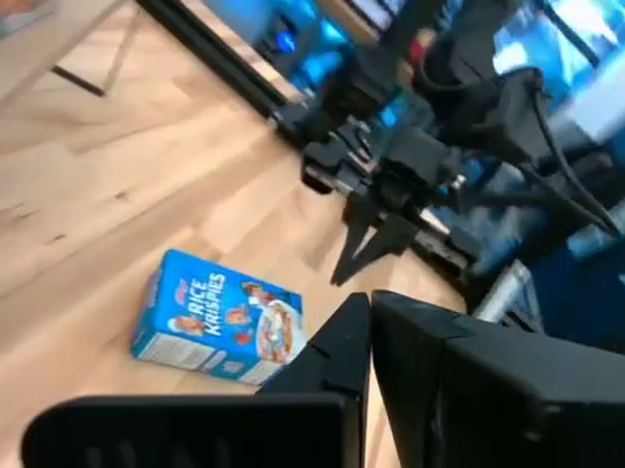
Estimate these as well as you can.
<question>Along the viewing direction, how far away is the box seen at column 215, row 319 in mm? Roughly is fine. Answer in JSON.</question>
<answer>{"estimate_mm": 337}</answer>
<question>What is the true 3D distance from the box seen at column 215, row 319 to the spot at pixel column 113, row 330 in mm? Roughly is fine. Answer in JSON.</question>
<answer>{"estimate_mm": 81}</answer>
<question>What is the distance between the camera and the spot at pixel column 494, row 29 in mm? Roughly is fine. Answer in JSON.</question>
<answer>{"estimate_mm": 438}</answer>
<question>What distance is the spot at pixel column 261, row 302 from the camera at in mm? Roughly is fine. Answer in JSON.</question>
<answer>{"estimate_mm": 376}</answer>
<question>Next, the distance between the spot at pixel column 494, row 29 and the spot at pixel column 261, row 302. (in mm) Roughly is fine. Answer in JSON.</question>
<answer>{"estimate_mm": 371}</answer>
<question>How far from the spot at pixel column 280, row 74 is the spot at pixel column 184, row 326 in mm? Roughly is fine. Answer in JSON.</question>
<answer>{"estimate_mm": 673}</answer>
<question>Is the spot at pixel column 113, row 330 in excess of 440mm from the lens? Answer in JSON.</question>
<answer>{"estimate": false}</answer>
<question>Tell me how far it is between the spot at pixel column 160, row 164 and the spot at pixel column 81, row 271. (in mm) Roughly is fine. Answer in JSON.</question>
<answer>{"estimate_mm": 183}</answer>
